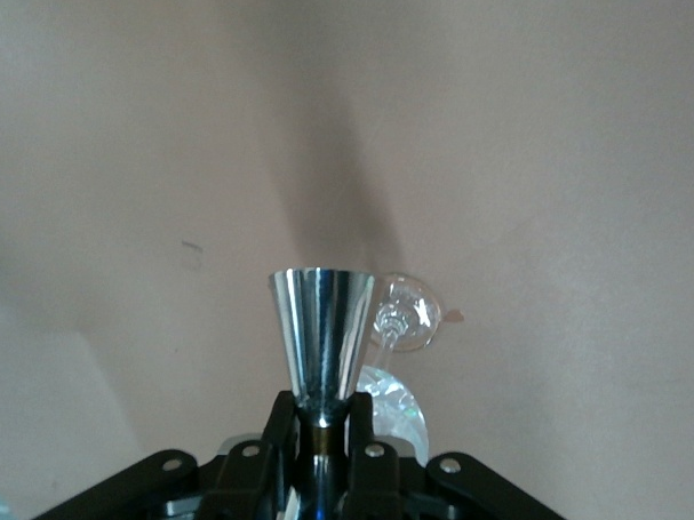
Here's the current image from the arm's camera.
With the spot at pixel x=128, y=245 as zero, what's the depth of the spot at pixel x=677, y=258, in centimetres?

-11.6 cm

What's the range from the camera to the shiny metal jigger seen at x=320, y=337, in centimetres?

14.4 cm

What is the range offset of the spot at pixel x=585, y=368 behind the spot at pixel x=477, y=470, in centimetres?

22.0 cm

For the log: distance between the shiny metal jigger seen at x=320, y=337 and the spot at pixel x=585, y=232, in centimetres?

22.6 cm

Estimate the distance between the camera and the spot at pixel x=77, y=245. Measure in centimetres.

41.3 cm

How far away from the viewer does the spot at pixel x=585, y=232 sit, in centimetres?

29.0 cm

